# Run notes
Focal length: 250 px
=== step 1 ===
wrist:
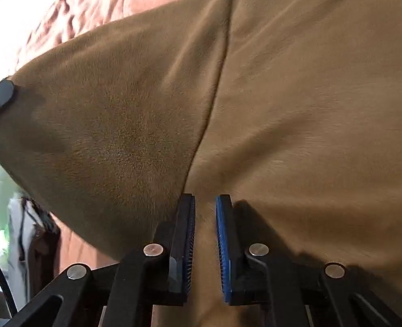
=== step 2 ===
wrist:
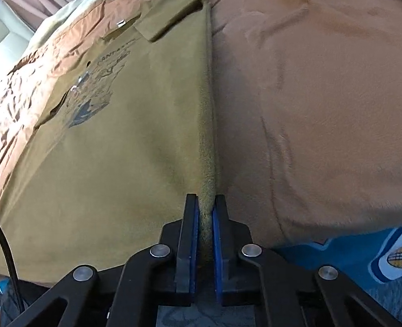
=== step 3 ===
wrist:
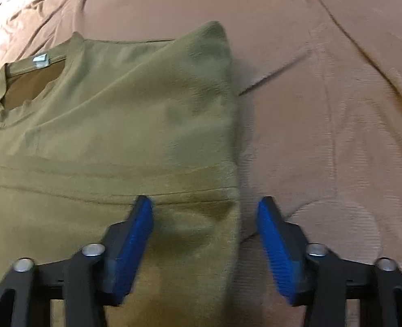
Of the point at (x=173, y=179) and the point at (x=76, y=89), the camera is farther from the point at (x=76, y=89).
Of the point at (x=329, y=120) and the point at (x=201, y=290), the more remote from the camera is the point at (x=329, y=120).
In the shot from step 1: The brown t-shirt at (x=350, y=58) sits 0.092 m from the camera.
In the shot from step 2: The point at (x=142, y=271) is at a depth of 0.077 m.
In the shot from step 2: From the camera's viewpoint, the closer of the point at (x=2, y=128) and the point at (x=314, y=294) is the point at (x=314, y=294).
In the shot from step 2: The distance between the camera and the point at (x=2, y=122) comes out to 0.786 m.
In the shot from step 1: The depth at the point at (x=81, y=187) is 0.123 m.
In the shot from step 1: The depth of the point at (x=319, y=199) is 0.090 m.
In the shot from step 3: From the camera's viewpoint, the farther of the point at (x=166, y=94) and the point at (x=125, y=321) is the point at (x=166, y=94).
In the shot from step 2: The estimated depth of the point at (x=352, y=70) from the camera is 0.195 m.
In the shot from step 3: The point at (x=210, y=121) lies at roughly 0.165 m from the camera.
